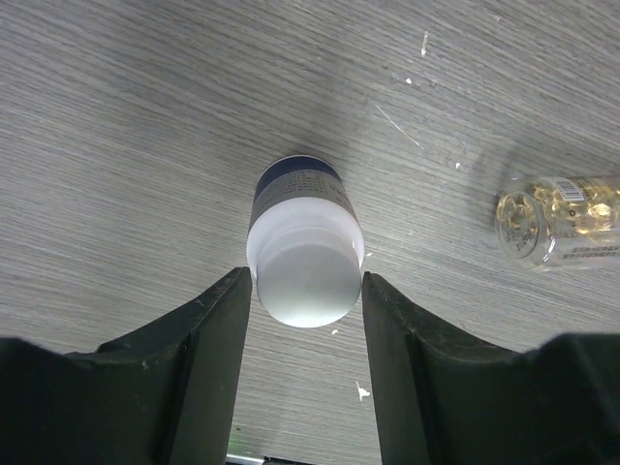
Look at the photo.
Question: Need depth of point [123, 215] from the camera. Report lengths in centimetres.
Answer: Roughly 21.4 centimeters.

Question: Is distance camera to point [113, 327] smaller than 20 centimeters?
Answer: No.

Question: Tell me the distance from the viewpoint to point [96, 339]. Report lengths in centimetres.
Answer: Roughly 25.6 centimeters.

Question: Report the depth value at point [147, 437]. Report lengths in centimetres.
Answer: Roughly 6.0 centimeters.

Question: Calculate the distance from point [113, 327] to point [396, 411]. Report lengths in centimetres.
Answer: Roughly 22.1 centimeters.

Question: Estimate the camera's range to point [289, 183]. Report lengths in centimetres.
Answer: Roughly 16.5 centimeters.

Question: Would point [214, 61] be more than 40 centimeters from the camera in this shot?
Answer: No.

